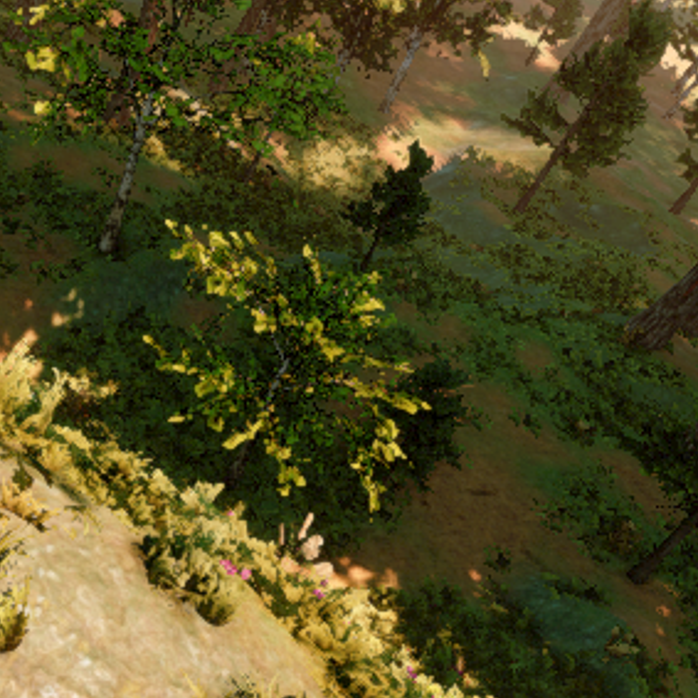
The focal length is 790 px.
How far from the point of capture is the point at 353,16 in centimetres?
3382

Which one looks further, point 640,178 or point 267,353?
point 640,178

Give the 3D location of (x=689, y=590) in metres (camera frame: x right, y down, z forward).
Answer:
(6.47, 4.69, 17.31)

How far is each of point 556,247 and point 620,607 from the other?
55.1 ft

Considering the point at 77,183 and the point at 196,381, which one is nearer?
the point at 196,381

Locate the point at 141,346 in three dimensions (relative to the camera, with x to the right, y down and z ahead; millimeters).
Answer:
(-4497, -75, 16381)

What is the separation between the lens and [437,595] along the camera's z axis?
575 inches

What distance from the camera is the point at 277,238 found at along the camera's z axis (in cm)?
2372

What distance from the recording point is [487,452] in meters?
18.3

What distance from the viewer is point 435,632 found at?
13900 millimetres

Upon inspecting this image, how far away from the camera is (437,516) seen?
53.7ft

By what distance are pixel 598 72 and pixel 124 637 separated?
33.1 metres

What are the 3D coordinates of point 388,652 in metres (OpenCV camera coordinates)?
(0.44, 4.29, 11.79)

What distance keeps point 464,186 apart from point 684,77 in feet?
104

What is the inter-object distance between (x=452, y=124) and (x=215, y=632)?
41.1 metres

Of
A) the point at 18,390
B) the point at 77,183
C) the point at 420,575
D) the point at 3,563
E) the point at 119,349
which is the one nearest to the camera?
the point at 3,563

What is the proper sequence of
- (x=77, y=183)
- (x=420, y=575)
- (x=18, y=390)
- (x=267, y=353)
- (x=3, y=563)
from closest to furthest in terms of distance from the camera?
(x=3, y=563)
(x=18, y=390)
(x=420, y=575)
(x=267, y=353)
(x=77, y=183)

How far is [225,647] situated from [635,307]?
26.1 metres

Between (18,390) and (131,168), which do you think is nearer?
(18,390)

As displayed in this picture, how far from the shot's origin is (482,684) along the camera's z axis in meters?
13.3

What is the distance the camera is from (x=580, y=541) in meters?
17.2

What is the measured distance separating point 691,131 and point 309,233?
2095cm

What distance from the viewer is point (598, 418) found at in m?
20.8
